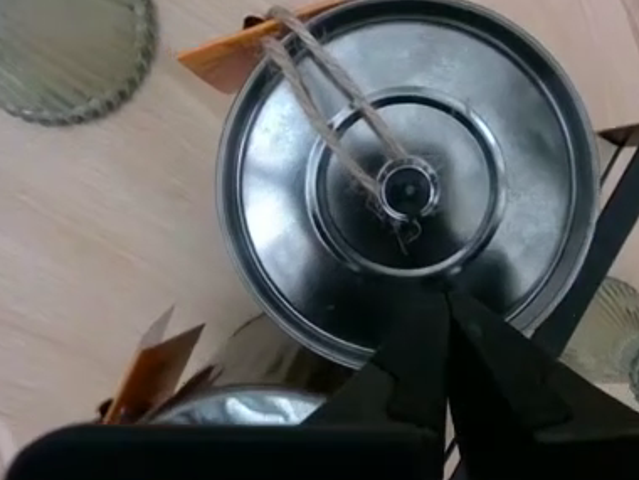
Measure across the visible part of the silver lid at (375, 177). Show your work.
True span ≈ 8.0 cm
Edge pixels: (221, 210), (591, 132)
Apparent span = √((591 - 221)² + (210 - 132)²) = 378 px
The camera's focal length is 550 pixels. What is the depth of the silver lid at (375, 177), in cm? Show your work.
Depth = focal length · true span / apparent span = 550 · 8.0 / 378 = 11.6 cm
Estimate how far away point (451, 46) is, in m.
0.115
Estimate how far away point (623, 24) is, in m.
0.340
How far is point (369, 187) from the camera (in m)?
0.111
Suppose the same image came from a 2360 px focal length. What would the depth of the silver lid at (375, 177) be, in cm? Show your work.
Depth = focal length · true span / apparent span = 2360 · 8.0 / 378 = 49.9 cm
